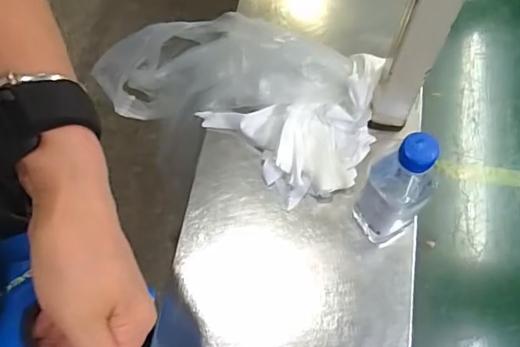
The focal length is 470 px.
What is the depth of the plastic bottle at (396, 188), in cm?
46.8
